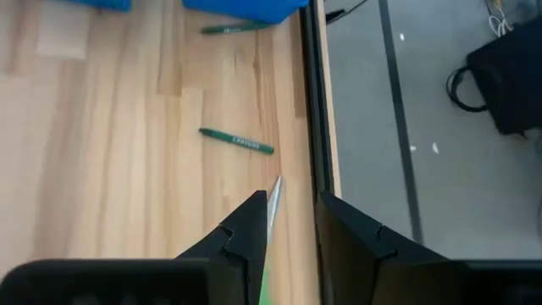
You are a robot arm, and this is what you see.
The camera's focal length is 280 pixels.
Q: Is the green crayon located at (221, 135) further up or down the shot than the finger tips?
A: In the shot, the green crayon located at (221, 135) appears further up.
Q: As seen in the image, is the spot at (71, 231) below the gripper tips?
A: Yes.
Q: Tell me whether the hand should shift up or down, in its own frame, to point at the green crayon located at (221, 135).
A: Go down.
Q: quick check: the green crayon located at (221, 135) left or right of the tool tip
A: From what I can see, left.
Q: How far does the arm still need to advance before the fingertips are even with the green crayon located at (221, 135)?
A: 200 millimetres from the fingertips.
